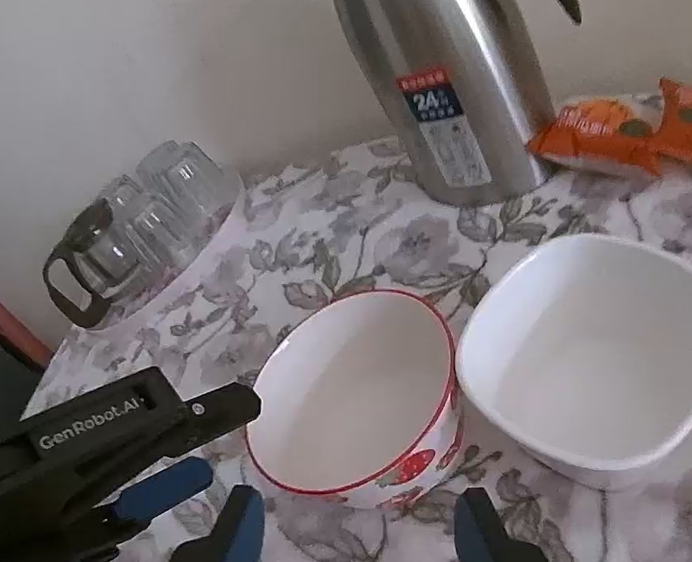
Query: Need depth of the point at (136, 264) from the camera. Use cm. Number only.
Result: 53.9
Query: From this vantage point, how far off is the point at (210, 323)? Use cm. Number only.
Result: 44.8
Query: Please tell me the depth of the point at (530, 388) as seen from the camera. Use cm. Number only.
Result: 24.0
